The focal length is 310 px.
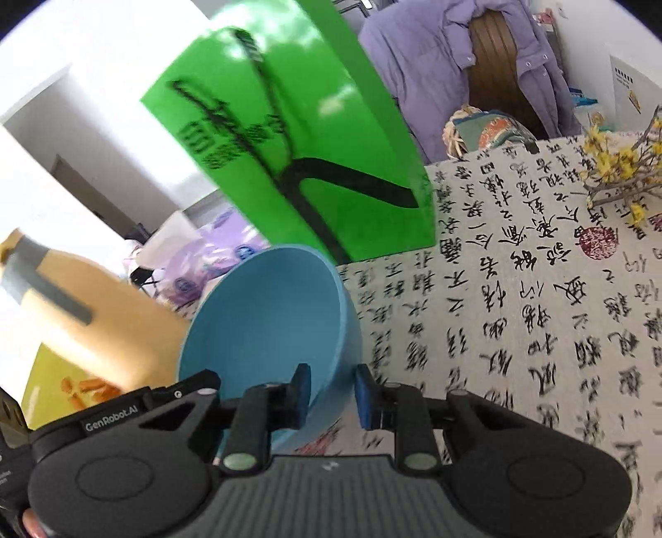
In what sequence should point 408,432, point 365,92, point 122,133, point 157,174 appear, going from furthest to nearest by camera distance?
point 157,174 > point 122,133 > point 365,92 > point 408,432

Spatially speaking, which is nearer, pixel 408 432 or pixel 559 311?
pixel 408 432

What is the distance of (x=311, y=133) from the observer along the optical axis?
0.21 metres

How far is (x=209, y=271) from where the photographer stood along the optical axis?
41.9 cm

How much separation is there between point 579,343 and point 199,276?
0.46m

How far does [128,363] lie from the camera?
0.32m

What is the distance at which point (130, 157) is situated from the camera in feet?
8.45

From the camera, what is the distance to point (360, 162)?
223mm

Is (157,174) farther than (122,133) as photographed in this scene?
Yes

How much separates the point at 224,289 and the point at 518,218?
0.27 m

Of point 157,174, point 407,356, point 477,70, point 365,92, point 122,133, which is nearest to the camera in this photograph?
point 365,92

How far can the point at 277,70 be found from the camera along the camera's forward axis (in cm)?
16.5

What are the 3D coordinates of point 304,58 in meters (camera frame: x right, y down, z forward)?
(-0.018, -0.158, 0.155)

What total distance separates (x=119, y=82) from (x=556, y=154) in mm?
3262

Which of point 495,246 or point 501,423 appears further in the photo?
point 495,246

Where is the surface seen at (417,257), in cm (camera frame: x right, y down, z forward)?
(8.1, -4.0, 28.5)

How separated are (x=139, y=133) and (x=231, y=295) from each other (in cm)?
328.3

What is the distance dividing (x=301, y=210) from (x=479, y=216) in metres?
0.17

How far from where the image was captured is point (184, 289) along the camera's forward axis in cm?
43.9

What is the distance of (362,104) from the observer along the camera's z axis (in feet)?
0.59

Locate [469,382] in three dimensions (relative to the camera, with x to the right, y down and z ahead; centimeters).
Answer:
(9.9, 6.0, 20.1)

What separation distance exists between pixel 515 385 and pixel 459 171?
9.86 inches

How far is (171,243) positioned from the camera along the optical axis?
0.41 metres
